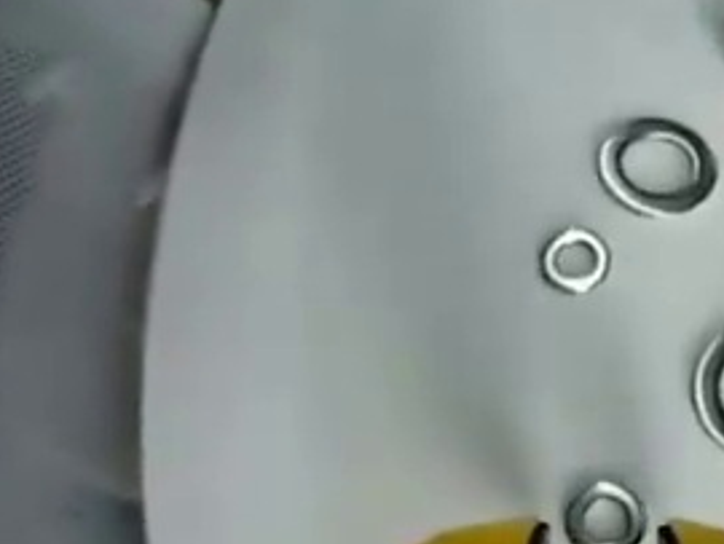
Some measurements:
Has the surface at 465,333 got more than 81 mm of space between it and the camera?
Yes
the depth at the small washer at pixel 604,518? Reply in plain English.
The small washer at pixel 604,518 is at a depth of 113 mm.
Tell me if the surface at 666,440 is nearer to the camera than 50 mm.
No
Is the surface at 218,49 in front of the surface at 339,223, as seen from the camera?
No
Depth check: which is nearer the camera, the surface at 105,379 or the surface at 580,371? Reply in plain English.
Depth-wise, of the surface at 105,379 and the surface at 580,371, the nearer is the surface at 580,371.
